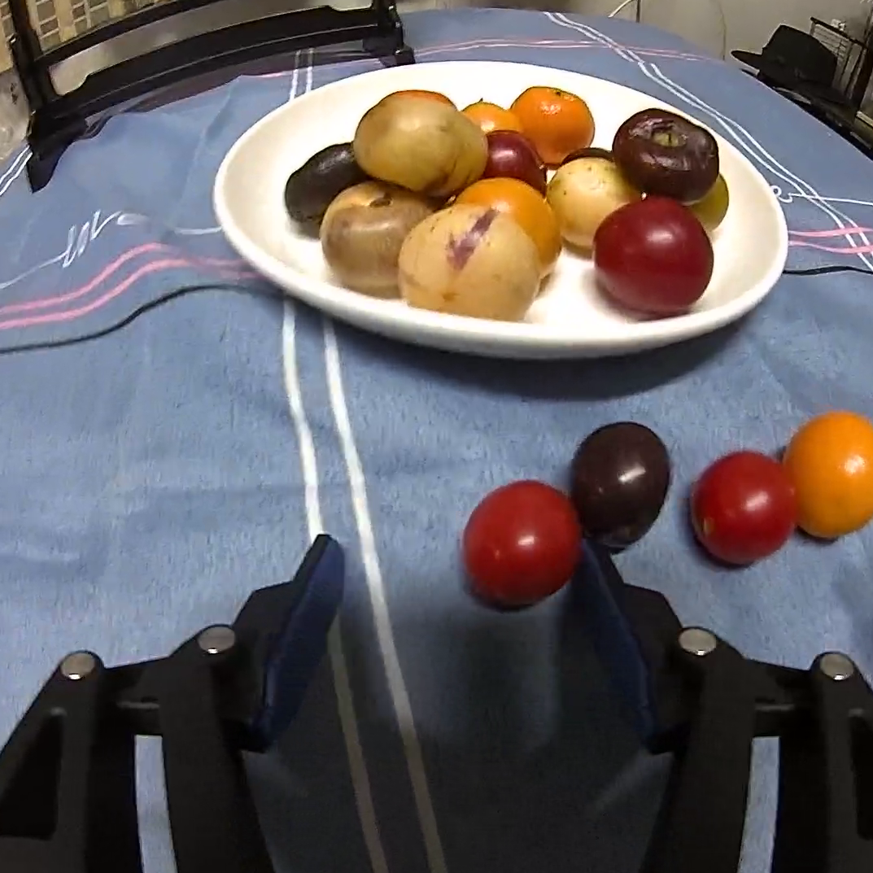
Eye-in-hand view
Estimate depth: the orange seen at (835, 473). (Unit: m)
around 0.107 m
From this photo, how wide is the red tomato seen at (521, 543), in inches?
around 1.1 in
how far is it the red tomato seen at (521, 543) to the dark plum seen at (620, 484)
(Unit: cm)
around 2.8 cm
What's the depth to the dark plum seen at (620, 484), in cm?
around 11.0 cm
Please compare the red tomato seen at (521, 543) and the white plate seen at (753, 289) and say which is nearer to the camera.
the red tomato
